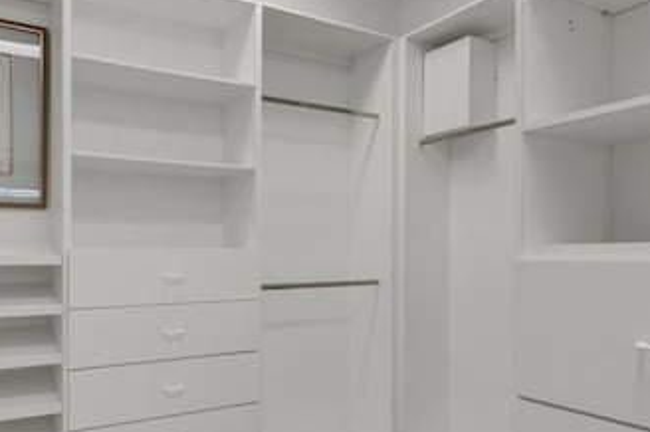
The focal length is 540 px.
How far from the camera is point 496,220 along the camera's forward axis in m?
2.51

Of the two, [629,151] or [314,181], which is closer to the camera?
[629,151]

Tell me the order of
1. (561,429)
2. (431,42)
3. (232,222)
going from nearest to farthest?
(561,429) → (232,222) → (431,42)

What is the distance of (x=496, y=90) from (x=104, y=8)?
168 centimetres

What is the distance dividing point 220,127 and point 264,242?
56 cm

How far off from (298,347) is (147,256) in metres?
1.04

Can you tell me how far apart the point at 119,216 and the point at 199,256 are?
419mm

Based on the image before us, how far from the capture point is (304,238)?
8.63 ft

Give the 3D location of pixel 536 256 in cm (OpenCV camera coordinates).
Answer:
(47, 10, 132)

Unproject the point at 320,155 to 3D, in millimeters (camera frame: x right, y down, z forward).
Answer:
(-47, -283, 2723)

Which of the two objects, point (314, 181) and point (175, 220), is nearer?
point (175, 220)

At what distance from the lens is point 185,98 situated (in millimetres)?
2263

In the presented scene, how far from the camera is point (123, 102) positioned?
213 centimetres

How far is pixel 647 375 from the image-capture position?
1.07m

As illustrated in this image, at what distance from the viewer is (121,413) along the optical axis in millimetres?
1691

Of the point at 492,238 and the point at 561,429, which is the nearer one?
the point at 561,429

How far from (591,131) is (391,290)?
1.27 metres

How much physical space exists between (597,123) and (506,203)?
1091 millimetres

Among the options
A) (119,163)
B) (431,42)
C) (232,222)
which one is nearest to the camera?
(119,163)

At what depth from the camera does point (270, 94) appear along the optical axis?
8.50 ft

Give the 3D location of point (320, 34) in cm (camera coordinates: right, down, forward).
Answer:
(-5, -79, 252)

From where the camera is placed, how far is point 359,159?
2.78 metres

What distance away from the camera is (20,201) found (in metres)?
1.84
